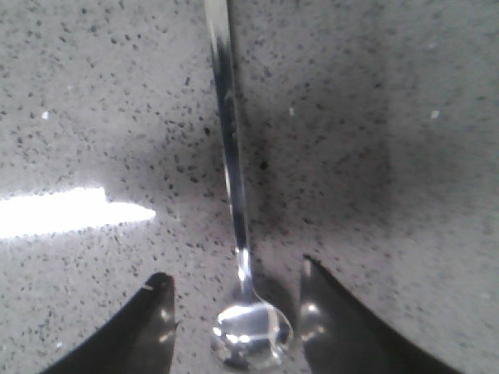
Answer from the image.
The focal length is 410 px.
Could you estimate how far the spoon is from the fingertips of the gripper? A rough figure will do. Answer: 8 centimetres
